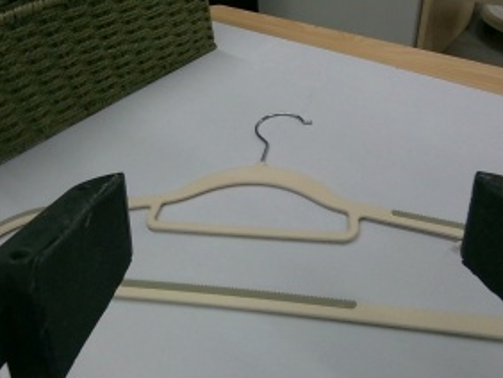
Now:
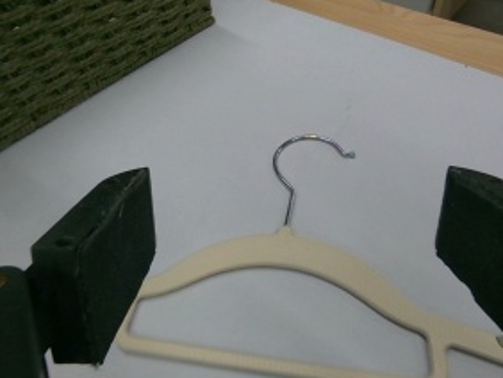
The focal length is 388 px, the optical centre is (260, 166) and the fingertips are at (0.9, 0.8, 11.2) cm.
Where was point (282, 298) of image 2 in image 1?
[257, 199]
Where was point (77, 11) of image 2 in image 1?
[121, 34]
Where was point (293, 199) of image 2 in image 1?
[268, 148]
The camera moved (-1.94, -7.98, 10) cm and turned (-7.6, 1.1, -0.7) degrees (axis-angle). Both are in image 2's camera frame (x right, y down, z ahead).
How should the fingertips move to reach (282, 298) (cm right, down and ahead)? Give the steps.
Same point in image 1: (257, 199)
Lens distortion: small
Without the rotation = (257, 199) rotated by (7.6, -1.1, 0.7) degrees = (249, 147)
Parallax in y = 147 - 298 = -151 px
Pixels from centre = 147 - 166 = -19 px
Depth = (focal length · move down - pixels from centre · move ahead) / parallax = (388 · (-7.98) - (-19) · 10) / (-151) = (-3096.24 - (-190)) / (-151) = -2906.24 / (-151) = 19.2 cm
Right of the camera = (x - centre x) · depth / focal length = (282 - 260) · 19.2 / 388 = 1.1 cm
Down from the camera = (y - centre y) · depth / focal length = (298 - 166) · 19.2 / 388 = 6.5 cm
From the fingertips = (right, down, depth) - fingertips = (1.1, 6.5, 19.2) - (0.9, 0.8, 11.2) = (0.2, 5.7, 8.0) cm
Would the fingertips close on that exact spot? no
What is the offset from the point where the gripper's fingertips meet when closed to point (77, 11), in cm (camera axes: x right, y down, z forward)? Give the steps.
Same point in image 1: (121, 34)
Lens distortion: small
Without the rotation = (121, 34) rotated by (7.6, -1.1, 0.7) degrees = (106, -30)
Parallax in y = -30 - 11 = -41 px
Pixels from centre = -30 - 166 = -196 px
Depth = (focal length · move down - pixels from centre · move ahead) / parallax = (388 · (-7.98) - (-196) · 10) / (-41) = (-3096.24 - (-1960)) / (-41) = -1136.24 / (-41) = 27.7 cm
Right of the camera = (x - centre x) · depth / focal length = (77 - 260) · 27.7 / 388 = -13.1 cm
Down from the camera = (y - centre y) · depth / focal length = (11 - 166) · 27.7 / 388 = -11.1 cm
From the fingertips = (right, down, depth) - fingertips = (-13.1, -11.1, 27.7) - (0.9, 0.8, 11.2) = (-14.0, -11.9, 16.5) cm
Would the fingertips close on that exact spot? no
